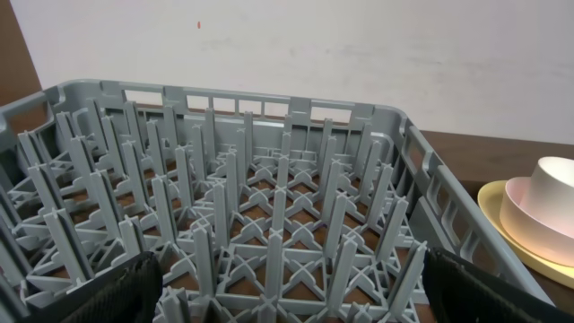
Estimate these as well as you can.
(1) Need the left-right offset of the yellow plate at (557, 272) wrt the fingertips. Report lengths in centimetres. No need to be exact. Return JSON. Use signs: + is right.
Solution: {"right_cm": 27}
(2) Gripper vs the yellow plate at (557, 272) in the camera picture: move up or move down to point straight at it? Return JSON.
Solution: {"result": "down"}
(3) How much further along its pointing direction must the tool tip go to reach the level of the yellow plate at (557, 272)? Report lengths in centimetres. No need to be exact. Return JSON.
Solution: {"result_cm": 14}
